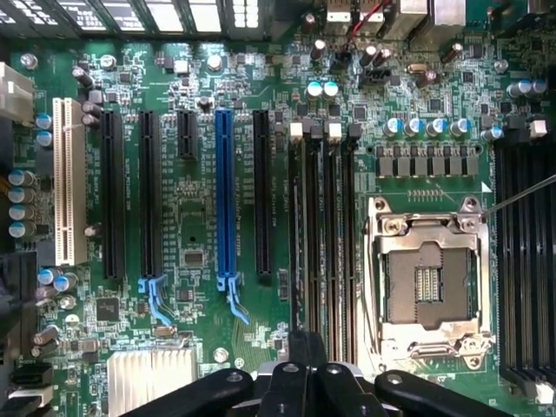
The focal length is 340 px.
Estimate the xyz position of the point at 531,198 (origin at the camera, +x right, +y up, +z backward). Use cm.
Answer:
(15.2, 0.8, -20.3)

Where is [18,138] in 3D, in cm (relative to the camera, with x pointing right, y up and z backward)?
(-14.2, 4.1, -18.5)

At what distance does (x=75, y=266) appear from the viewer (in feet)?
0.616

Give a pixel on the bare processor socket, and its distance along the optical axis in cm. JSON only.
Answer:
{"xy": [426, 281], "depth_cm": 19.9}

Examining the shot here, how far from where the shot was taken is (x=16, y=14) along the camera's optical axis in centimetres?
16.6

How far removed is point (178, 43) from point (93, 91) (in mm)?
54

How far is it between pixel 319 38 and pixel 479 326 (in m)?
0.194

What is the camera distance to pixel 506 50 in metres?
0.206

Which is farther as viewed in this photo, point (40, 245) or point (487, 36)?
point (487, 36)

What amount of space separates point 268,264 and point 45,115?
143 mm

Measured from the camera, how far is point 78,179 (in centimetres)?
18.0

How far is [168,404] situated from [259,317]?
117 millimetres

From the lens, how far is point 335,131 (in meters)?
0.179

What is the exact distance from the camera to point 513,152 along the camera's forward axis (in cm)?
20.1

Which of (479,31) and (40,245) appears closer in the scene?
(40,245)

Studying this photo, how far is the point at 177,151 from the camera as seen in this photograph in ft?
0.627

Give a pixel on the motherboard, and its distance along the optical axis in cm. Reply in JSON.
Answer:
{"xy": [199, 216], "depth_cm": 19.3}

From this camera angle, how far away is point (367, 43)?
199 millimetres
